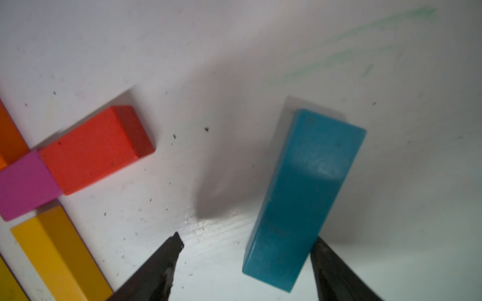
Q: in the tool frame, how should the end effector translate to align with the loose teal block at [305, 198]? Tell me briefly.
Just 3.1 cm to the right and 3.2 cm up.

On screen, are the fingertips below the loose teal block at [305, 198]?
Yes.

